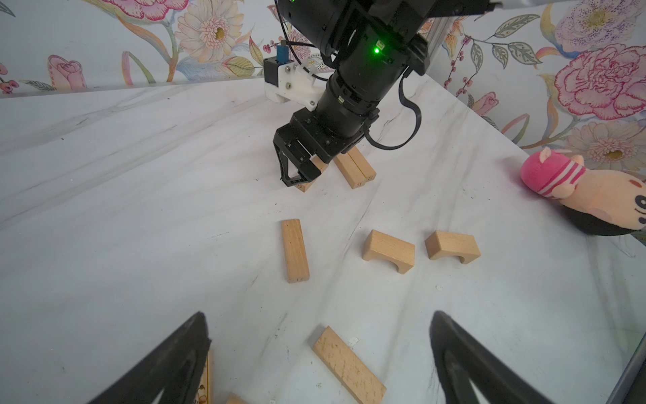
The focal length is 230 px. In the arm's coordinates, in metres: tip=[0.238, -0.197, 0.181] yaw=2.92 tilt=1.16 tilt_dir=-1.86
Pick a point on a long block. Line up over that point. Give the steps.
Long block: pixel (295, 250)
Spot straight below the gripper: (288, 366)
Gap right in the image ≈ -0.001 m
Gap up in the image ≈ 0.110 m
Image right, in the arm's axes = (cos(yaw), sin(yaw)) = (cos(2.92), sin(2.92)) = (-0.976, 0.220)
Image up, in the arm's axes = (-sin(yaw), cos(yaw)) = (-0.220, -0.976)
Move = gap right · image right + gap up · image up = -0.001 · (-0.976, 0.220) + 0.110 · (-0.220, -0.976) = (-0.023, -0.108) m
Goal = tip + move = (0.238, -0.197) + (-0.023, -0.108) = (0.215, -0.305) m
Length of the move = √((-0.023)² + (-0.108)²) = 0.110 m
Lined up already (within 0.02 m)? 0.110 ≥ 0.02, so no
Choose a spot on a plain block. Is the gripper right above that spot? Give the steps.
Plain block: pixel (349, 364)
Spot straight below the gripper: (288, 366)
Gap right in the image ≈ 0.059 m
Gap up in the image ≈ 0.001 m
Image right, in the arm's axes = (cos(yaw), sin(yaw)) = (cos(2.92), sin(2.92)) = (-0.976, 0.220)
Image up, in the arm's axes = (-sin(yaw), cos(yaw)) = (-0.220, -0.976)
Move = gap right · image right + gap up · image up = 0.059 · (-0.976, 0.220) + 0.001 · (-0.220, -0.976) = (-0.058, 0.012) m
Goal = tip + move = (0.238, -0.197) + (-0.058, 0.012) = (0.180, -0.185) m
Length of the move = √((-0.058)² + 0.012²) = 0.059 m
Lined up (within 0.02 m)? 0.059 ≥ 0.02, so no
